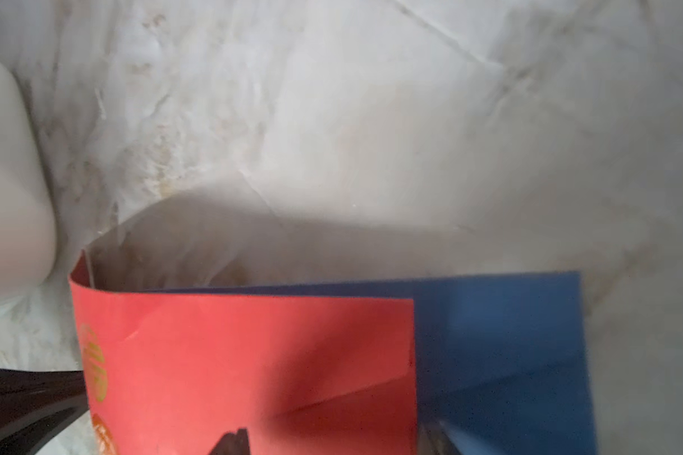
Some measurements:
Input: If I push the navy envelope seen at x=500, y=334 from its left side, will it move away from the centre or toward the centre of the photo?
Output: away from the centre
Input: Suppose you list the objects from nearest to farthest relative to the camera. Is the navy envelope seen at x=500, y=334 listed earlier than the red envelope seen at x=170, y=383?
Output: yes
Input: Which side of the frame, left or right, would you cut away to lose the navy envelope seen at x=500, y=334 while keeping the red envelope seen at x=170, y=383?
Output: right
